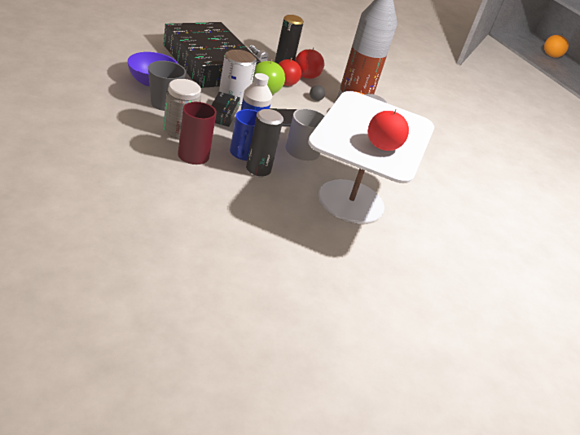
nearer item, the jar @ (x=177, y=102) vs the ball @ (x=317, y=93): The jar
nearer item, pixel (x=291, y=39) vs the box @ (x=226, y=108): The box @ (x=226, y=108)
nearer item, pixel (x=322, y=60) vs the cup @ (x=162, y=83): The cup @ (x=162, y=83)
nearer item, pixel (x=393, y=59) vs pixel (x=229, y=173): Pixel (x=229, y=173)
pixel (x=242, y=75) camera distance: 5 ft
